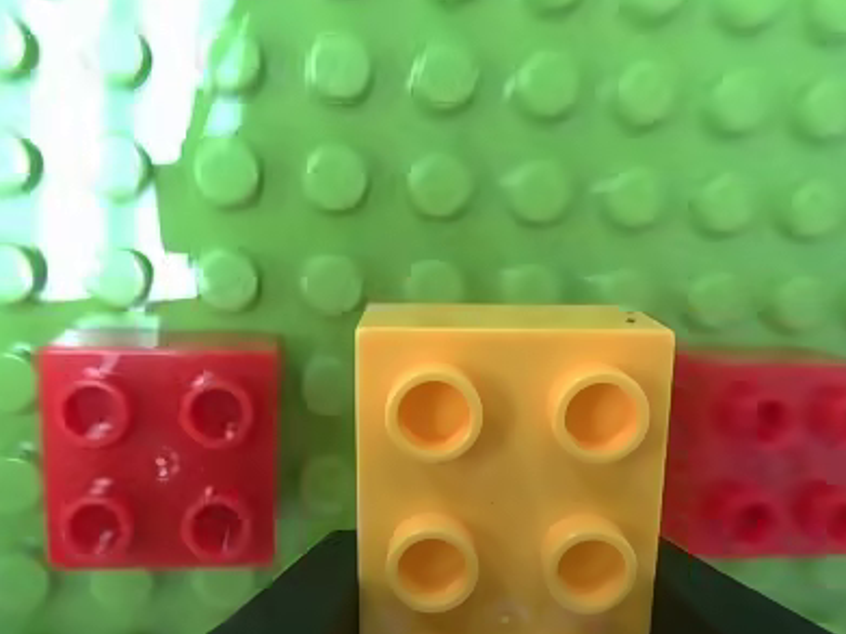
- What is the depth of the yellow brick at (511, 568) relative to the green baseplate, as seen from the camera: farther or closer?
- closer
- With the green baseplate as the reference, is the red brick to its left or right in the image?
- left
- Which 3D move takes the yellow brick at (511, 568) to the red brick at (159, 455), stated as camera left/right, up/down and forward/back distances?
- 0.047 meters left, 0.011 meters up, 0.027 meters forward
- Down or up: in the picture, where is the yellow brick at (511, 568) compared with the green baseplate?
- down
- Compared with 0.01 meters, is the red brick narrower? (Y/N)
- N
